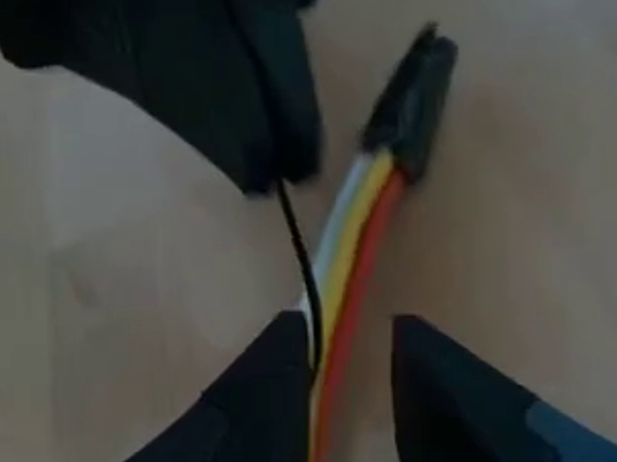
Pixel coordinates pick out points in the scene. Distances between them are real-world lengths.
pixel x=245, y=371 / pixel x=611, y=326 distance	93 mm
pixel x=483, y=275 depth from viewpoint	157 mm
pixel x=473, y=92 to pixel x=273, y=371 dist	135 mm
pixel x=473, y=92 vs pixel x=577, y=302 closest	pixel x=577, y=302
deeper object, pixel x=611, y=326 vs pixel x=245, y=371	pixel x=611, y=326
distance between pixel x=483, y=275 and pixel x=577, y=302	21 mm
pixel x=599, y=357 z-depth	138 mm
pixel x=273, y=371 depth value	82 mm
